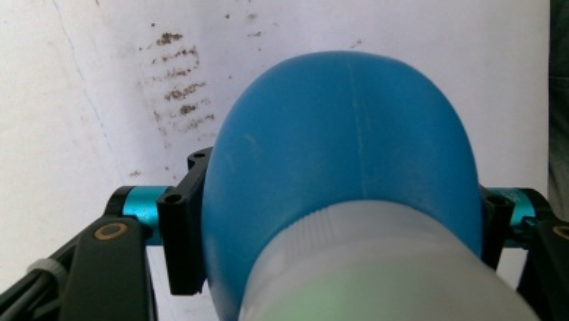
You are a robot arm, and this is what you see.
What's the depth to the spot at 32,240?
9 in from the camera.
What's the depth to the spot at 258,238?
3 in from the camera.
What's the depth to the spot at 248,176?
3 in from the camera.
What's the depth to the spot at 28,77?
8 in from the camera.
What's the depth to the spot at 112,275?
3 in from the camera.
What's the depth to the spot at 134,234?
3 in from the camera.
